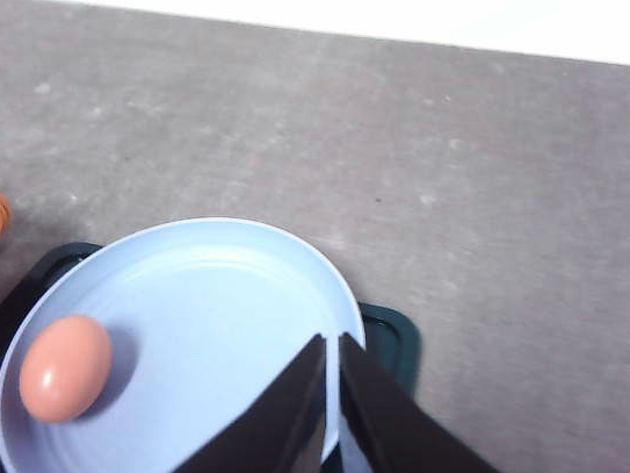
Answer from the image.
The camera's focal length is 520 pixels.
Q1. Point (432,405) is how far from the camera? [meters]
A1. 0.304 m.

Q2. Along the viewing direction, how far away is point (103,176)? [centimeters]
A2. Looks like 45.1 cm.

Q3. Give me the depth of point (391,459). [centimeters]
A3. 7.2 cm from the camera.

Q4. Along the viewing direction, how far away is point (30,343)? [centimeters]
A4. Its depth is about 30.6 cm.

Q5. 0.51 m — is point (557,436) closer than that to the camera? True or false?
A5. true

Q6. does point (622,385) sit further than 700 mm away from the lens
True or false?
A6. false

